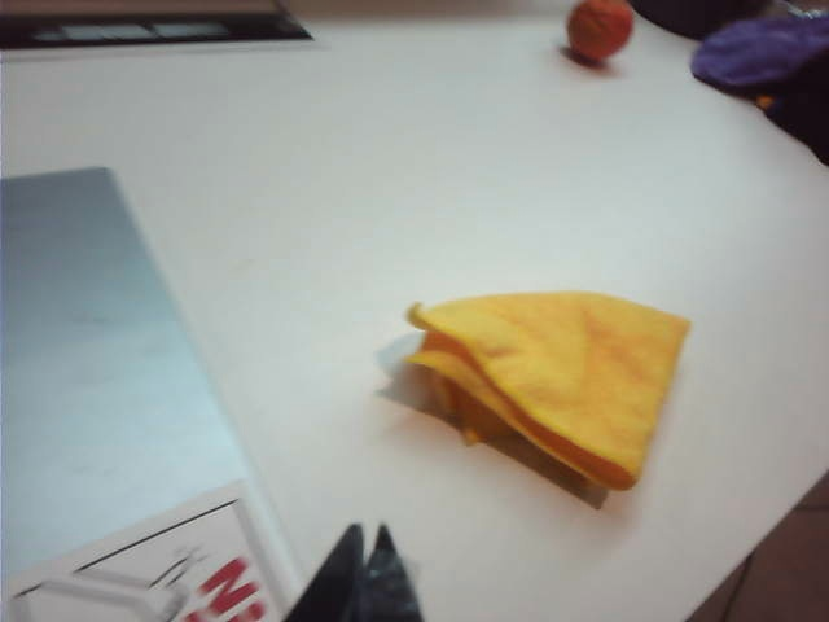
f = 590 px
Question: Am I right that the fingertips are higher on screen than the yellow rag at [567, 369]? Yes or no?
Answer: No.

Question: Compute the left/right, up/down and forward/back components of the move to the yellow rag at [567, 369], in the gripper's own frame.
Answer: Right: 8.7 centimeters, down: 10.9 centimeters and forward: 20.9 centimeters.

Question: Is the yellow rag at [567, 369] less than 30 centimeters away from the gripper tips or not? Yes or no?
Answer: Yes.

